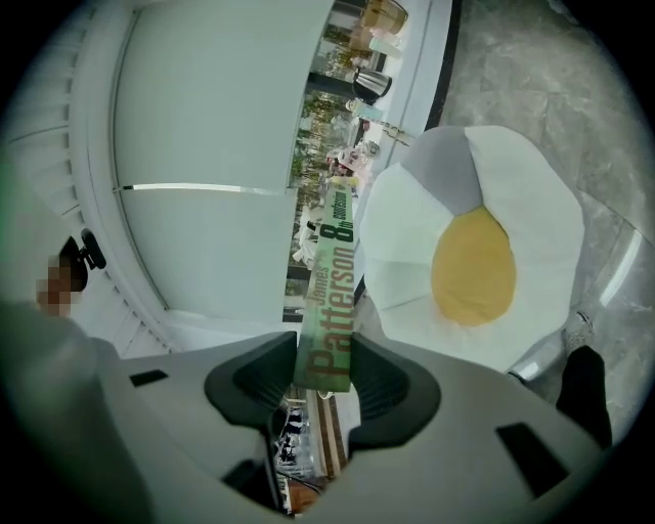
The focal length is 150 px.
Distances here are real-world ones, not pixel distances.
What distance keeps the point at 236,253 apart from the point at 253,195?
560mm

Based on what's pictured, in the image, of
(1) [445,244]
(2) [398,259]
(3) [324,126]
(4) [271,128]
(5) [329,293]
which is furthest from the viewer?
(3) [324,126]

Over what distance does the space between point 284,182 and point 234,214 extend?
0.465m

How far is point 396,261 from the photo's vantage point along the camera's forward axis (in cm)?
70.0

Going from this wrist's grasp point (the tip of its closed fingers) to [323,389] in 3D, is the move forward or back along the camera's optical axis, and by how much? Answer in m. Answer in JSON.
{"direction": "back", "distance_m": 0.019}

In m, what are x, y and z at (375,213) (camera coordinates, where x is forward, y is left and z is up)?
(0.713, -0.231, 0.221)

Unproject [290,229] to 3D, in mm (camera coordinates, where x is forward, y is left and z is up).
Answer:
(1236, 306, 240)

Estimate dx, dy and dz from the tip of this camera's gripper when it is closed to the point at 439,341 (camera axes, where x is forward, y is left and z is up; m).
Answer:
(0.348, -0.419, -0.251)

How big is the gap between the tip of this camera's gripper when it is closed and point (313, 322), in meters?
0.007

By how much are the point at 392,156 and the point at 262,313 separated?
2120mm

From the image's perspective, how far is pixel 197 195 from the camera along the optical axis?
92.9 centimetres

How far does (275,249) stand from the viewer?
1326 mm

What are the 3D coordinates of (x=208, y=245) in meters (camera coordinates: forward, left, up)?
(1.187, 1.073, 0.124)

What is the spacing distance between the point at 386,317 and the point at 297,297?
1.770 m

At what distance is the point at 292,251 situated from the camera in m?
1.425

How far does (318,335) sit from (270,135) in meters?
1.159

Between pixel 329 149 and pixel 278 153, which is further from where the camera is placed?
pixel 329 149

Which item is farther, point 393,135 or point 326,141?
point 326,141

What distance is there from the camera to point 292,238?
1.316 metres

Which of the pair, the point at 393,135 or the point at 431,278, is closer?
the point at 431,278

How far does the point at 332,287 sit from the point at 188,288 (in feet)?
6.985

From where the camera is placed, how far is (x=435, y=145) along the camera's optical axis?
1.267 ft

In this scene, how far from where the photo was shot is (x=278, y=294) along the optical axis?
1.678 metres

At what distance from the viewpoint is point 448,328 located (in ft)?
1.467

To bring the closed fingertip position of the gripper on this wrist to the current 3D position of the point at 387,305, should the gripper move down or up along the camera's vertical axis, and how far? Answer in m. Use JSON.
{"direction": "down", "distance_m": 0.173}

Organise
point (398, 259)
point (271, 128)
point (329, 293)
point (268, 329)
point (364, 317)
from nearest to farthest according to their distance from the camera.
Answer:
point (329, 293) < point (398, 259) < point (271, 128) < point (364, 317) < point (268, 329)

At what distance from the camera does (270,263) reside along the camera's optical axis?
1411 mm
